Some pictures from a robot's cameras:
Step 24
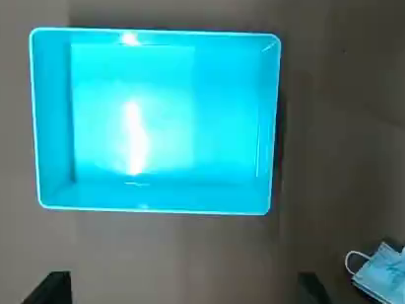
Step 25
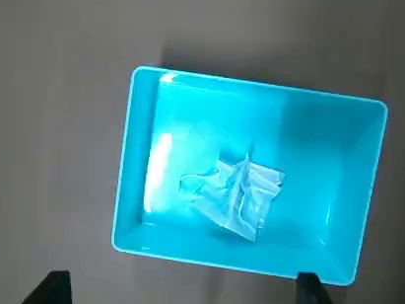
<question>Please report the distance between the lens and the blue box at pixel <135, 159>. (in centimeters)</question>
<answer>53.8</answer>
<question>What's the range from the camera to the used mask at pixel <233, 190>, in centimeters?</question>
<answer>53.3</answer>
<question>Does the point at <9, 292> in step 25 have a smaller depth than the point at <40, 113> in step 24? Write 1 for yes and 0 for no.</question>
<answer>0</answer>
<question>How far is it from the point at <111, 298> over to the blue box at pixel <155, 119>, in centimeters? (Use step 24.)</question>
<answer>32.4</answer>
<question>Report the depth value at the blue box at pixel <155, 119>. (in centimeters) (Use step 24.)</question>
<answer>60.6</answer>
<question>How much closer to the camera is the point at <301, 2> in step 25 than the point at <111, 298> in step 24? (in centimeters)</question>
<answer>10.6</answer>
